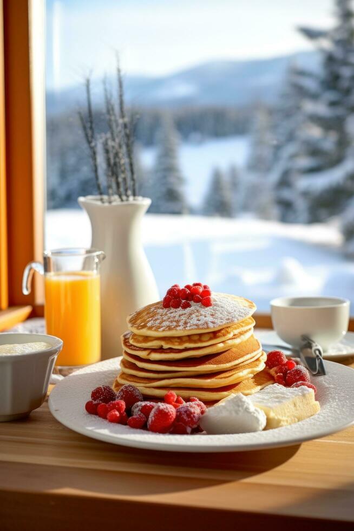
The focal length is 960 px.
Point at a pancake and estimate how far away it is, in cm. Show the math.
Pixel: (212, 392)
Opposite edges: (116, 391), (273, 382)
Apparent span = sqrt((273 - 116)^2 + (391 - 382)^2) = 157 px
Physical span: about 14.4 cm
Depth = focal length * physical span / apparent span = 960 * 14.4 / 157 = 88.1 cm
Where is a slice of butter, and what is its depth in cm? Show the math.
Pixel: (285, 404)
Opposite edges: (253, 404), (319, 405)
Apparent span = sqrt((319 - 253)^2 + (405 - 404)^2) = 66 px
Physical span: about 5.7 cm
Depth = focal length * physical span / apparent span = 960 * 5.7 / 66 = 82.9 cm
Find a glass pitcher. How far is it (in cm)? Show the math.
Pixel: (71, 303)
Opposite edges: (64, 249), (79, 366)
Apparent span = sqrt((79 - 64)^2 + (366 - 249)^2) = 118 px
Physical span: about 12.8 cm
Depth = focal length * physical span / apparent span = 960 * 12.8 / 118 = 104.1 cm
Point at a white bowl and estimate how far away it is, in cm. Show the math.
Pixel: (310, 319)
Opposite edges: (271, 317), (348, 320)
Apparent span = sqrt((348 - 271)^2 + (320 - 317)^2) = 77 px
Physical span: about 8.3 cm
Depth = focal length * physical span / apparent span = 960 * 8.3 / 77 = 103.5 cm
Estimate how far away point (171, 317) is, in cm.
90.9
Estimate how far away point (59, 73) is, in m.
1.471
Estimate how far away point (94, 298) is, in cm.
105.4
